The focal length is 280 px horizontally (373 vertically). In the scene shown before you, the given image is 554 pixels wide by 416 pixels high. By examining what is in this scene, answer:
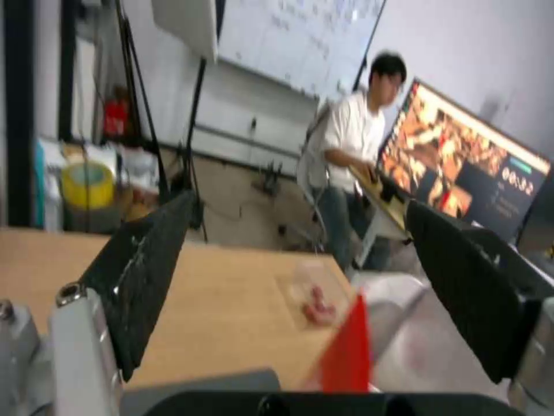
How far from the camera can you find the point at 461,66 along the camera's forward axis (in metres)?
3.466

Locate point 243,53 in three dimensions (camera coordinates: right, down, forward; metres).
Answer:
(-0.303, -1.044, 2.548)

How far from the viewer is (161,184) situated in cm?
206.8

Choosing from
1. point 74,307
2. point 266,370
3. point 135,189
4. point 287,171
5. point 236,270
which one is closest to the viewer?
point 74,307

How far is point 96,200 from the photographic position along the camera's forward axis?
78.4 cm

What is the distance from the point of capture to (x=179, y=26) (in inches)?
59.77

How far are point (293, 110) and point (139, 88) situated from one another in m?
1.549

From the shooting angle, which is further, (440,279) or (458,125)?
(458,125)

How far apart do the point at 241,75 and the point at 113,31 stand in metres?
1.104

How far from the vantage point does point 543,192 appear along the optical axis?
1185 mm

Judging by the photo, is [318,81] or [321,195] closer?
[321,195]

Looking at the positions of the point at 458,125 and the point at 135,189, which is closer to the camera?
the point at 458,125

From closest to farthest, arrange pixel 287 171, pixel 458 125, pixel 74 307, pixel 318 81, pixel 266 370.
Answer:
pixel 74 307
pixel 266 370
pixel 458 125
pixel 318 81
pixel 287 171

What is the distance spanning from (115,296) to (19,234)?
0.601m

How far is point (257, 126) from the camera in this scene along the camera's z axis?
3.045 meters

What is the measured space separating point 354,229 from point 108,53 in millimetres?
2192

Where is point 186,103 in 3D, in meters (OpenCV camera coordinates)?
(-0.862, -0.733, 2.663)

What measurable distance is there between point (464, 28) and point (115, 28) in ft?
12.100

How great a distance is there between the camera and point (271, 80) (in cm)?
287.3

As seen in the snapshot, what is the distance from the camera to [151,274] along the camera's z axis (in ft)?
0.291

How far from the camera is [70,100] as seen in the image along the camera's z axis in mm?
1031

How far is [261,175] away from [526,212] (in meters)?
2.461

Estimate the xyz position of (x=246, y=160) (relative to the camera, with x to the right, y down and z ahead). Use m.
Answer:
(-0.334, -0.382, 3.138)
